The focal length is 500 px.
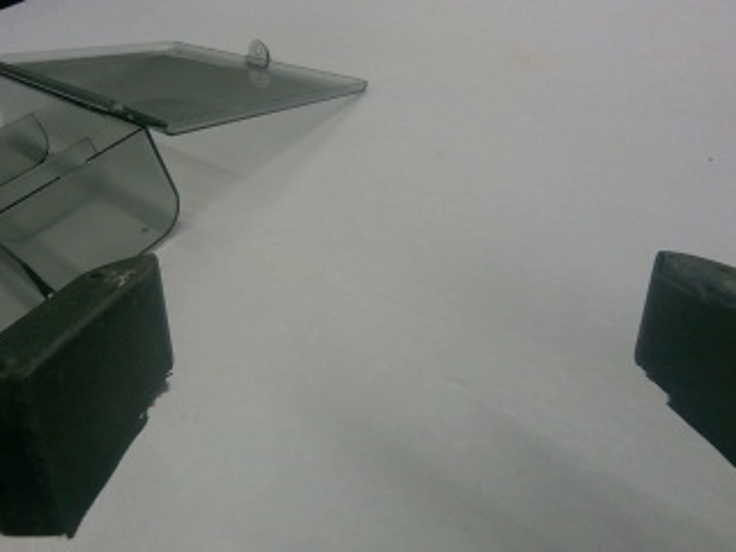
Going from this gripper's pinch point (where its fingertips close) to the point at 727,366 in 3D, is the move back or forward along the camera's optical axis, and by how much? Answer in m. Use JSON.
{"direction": "back", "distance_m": 0.042}

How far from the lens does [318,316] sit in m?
0.165

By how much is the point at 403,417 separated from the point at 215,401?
0.184 ft

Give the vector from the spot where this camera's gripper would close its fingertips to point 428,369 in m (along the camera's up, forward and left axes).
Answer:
(-0.021, 0.033, -0.009)

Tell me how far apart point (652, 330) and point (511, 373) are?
62 millimetres

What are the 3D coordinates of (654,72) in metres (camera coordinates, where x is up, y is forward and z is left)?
(0.100, 0.244, -0.141)

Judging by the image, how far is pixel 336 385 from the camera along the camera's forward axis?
0.146 metres

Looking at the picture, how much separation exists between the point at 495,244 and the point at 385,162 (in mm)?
71

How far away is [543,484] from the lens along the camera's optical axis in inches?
4.66

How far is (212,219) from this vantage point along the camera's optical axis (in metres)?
0.210

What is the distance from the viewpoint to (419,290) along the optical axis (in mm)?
167

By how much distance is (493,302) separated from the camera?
0.159 m

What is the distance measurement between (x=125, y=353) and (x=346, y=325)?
0.090 m

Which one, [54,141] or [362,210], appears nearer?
[362,210]

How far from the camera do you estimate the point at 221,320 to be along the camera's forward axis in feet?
0.557

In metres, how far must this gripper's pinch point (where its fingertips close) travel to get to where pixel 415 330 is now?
0.045

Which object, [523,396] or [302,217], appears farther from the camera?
[302,217]

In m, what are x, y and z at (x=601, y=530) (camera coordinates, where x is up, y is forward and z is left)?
(-0.056, 0.110, -0.052)

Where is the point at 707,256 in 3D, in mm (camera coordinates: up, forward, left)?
(6, 160, -109)

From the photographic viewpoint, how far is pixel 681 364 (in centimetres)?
7.7

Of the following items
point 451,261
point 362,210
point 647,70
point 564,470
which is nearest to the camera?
point 564,470

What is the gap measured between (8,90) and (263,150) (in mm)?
142

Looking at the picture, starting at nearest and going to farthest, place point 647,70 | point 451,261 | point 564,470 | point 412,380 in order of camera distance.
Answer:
point 564,470 < point 412,380 < point 451,261 < point 647,70

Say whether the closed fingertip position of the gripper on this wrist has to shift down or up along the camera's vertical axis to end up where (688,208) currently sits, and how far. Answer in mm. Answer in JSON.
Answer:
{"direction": "up", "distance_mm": 30}

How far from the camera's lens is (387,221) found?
19.4cm

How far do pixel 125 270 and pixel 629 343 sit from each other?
13.0cm
